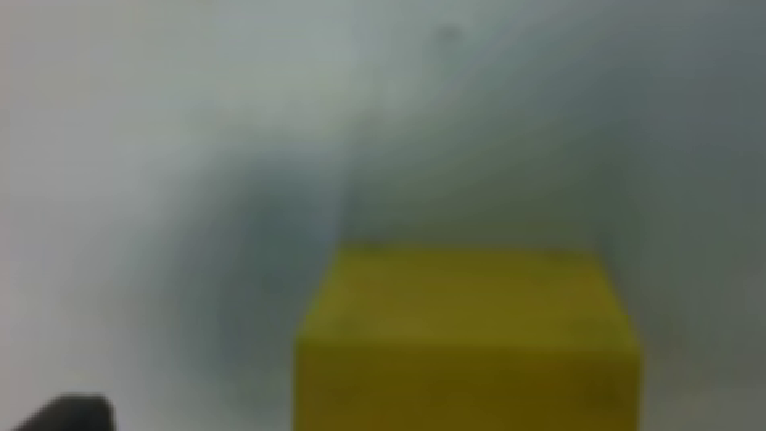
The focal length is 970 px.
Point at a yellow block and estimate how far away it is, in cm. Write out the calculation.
Position in the image: (470, 378)
Opposite edges: (296, 410), (638, 410)
Size in the image = 638 - 296 = 342 px
Actual size: about 4.0 cm
Depth = focal length * actual size / size in the image = 970 * 4.0 / 342 = 11.3 cm
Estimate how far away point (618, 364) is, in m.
0.112
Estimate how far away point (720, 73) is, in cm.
14.1
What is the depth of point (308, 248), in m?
0.149
